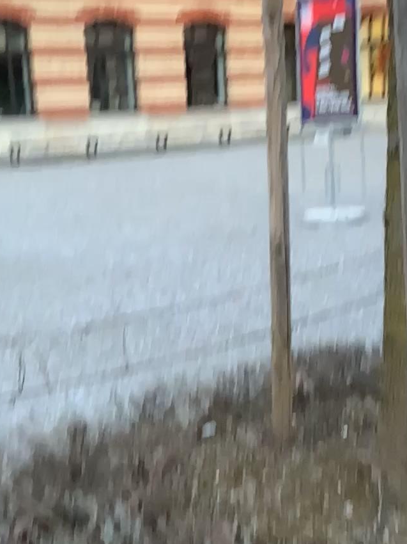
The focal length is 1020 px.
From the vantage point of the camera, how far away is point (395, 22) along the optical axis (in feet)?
9.68

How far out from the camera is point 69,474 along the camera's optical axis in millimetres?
3118

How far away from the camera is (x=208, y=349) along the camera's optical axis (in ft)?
14.3

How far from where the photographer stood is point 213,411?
3737 mm

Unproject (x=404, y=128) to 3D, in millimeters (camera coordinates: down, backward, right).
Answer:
(-420, -2989, 593)

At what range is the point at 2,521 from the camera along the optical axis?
3020 millimetres

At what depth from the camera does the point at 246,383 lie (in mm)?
3971

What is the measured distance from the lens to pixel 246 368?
411 cm

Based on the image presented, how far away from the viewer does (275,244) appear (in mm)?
3680

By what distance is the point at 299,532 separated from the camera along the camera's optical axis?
9.42ft
